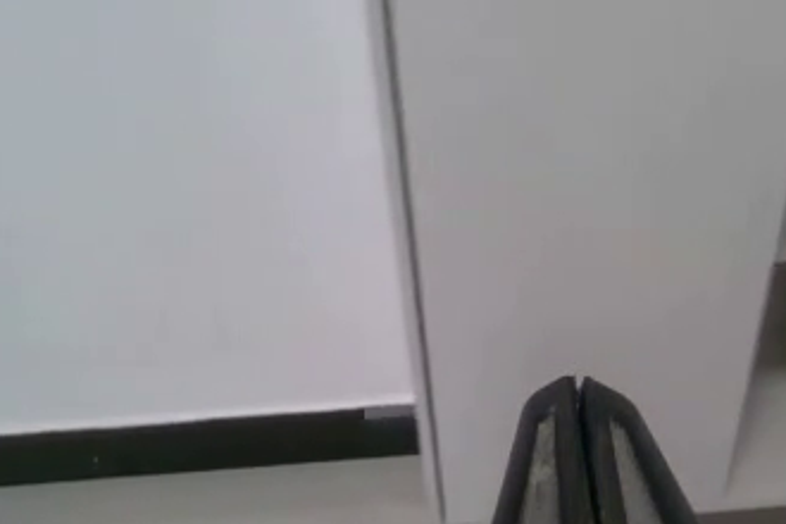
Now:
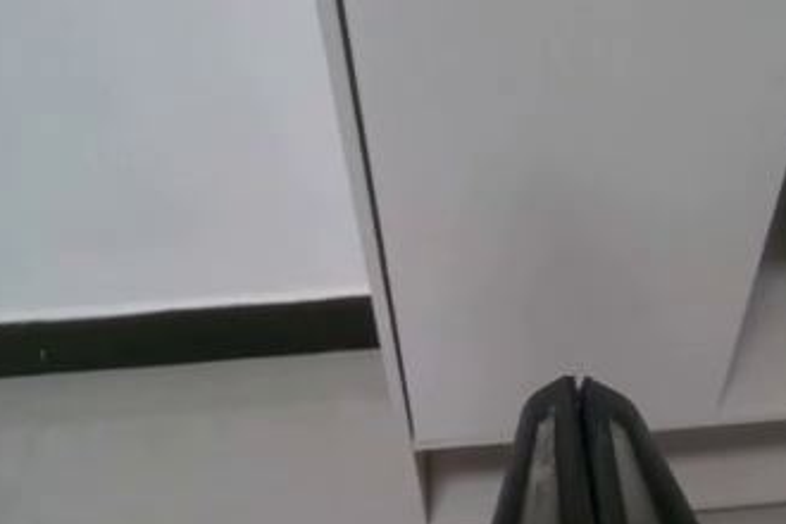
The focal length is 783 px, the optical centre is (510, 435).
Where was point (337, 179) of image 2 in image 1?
[374, 300]
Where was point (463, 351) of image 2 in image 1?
[490, 441]
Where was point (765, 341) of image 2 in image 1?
[765, 437]
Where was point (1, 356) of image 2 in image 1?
[59, 460]
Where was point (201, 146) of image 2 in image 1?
[256, 272]
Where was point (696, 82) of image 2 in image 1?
[689, 207]
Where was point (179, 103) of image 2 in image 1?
[240, 236]
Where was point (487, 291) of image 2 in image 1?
[512, 386]
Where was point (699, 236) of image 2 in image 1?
[698, 337]
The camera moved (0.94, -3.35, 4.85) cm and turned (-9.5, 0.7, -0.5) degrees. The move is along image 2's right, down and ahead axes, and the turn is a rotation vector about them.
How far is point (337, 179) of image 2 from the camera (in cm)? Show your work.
In image 1: (374, 300)
Lens distortion: small
With the camera's turn undone = (374, 300) rotated by (9.5, -0.7, 0.5) degrees = (360, 159)
Parallax in x = 360 - 337 = 23 px
Pixels from centre = 360 - 510 = -150 px
Depth = (focal length · move right - pixels from centre · move ahead) / parallax = (783 · 0.94 - (-150) · 4.85) / 23 = (736.02 - (-727.5)) / 23 = 1463.52 / 23 = 63.6 cm
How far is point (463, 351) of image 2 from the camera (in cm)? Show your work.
In image 1: (490, 441)
Lens distortion: small
With the camera's turn undone = (490, 441) rotated by (9.5, -0.7, 0.5) degrees = (481, 310)
Parallax in y = 310 - 351 = -41 px
Pixels from centre = 310 - 435 = -125 px
Depth = (focal length · move down - pixels from centre · move ahead) / parallax = (783 · (-3.35) - (-125) · 4.85) / (-41) = (-2623.05 - (-606.25)) / (-41) = -2016.8 / (-41) = 49.2 cm
